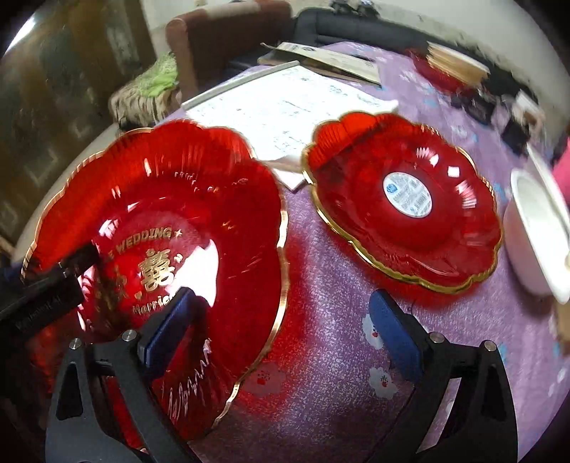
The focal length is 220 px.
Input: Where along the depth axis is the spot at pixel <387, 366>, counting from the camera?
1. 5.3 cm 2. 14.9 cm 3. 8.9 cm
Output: 3
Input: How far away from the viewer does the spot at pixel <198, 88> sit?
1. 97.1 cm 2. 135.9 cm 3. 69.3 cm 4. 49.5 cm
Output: 1
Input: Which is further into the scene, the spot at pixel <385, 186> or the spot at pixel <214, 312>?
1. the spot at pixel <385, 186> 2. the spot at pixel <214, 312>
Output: 1
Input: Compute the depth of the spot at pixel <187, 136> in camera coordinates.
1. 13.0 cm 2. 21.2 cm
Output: 1
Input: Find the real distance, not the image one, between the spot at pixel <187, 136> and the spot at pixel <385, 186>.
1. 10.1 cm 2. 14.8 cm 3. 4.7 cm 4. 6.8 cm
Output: 2
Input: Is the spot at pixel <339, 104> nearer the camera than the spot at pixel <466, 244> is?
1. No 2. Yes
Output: 1
